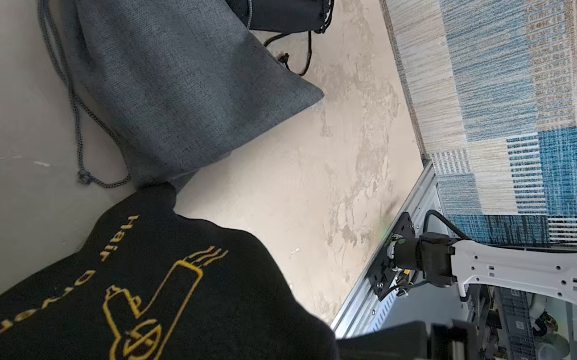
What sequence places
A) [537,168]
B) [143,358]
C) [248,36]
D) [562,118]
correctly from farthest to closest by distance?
[537,168] → [562,118] → [248,36] → [143,358]

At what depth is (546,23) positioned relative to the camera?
51.9cm

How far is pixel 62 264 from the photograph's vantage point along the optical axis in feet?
0.812

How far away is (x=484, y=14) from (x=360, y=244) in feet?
1.615

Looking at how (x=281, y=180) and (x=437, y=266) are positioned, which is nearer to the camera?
(x=281, y=180)

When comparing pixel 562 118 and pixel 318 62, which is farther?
pixel 562 118

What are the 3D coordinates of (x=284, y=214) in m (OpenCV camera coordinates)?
(-0.004, 0.045, 0.415)

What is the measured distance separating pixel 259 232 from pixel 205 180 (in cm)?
9.0

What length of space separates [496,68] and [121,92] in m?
0.677

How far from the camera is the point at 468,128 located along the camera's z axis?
684mm

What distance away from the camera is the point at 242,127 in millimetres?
285

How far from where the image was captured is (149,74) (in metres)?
0.261

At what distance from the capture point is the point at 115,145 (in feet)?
0.965

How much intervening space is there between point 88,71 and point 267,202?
21.5cm

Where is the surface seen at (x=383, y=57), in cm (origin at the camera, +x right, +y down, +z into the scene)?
(20.2, -24.0, 63.0)

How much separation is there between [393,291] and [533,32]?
54.2 centimetres

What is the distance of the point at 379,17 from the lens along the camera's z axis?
627 millimetres

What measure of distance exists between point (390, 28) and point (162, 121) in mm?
610

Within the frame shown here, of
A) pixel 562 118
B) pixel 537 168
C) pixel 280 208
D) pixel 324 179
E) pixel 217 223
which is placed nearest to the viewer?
pixel 217 223

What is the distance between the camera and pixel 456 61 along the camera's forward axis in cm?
64.1

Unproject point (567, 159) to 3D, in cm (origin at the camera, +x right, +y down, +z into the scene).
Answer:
(60.4, -4.3, 58.3)

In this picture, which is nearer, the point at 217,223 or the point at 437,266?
the point at 217,223

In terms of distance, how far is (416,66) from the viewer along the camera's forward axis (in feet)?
2.301
